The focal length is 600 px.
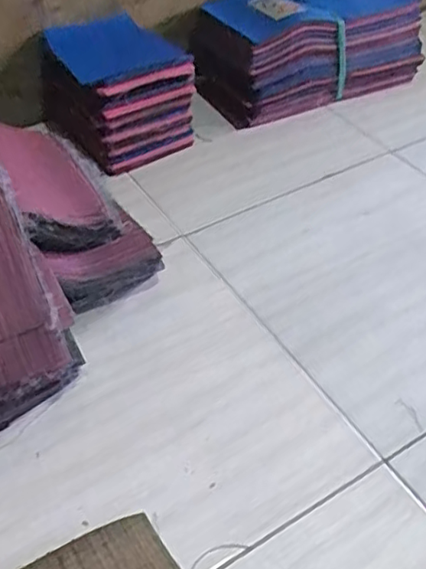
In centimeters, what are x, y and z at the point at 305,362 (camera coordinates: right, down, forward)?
(10.7, 9.0, 70.1)

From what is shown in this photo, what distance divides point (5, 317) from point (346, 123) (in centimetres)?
71.6

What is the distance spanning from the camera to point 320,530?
566 mm

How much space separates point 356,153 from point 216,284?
1.295 ft

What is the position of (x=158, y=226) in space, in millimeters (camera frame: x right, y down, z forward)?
(-76, -82, 841)

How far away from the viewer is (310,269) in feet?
2.66

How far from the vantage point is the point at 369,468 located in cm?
60.9

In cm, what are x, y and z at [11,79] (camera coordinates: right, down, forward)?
(-32.4, -33.1, 95.7)

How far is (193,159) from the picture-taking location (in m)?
0.98

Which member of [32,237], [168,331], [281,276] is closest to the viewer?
[32,237]

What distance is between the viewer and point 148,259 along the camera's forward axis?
726 mm

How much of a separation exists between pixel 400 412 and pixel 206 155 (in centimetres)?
52.8

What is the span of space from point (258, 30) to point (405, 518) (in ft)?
2.53

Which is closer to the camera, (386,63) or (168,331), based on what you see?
(168,331)

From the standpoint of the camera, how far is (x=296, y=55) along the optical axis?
101.2 cm

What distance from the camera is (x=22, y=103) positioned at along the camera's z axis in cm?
100.4

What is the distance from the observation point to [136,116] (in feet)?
2.86

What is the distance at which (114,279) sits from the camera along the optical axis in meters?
0.72

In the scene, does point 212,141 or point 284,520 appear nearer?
point 284,520

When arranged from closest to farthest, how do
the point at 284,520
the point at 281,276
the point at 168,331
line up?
the point at 284,520 → the point at 168,331 → the point at 281,276

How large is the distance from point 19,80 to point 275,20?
43.8cm

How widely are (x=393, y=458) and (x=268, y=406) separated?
0.445 ft

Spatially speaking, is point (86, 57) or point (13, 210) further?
point (86, 57)
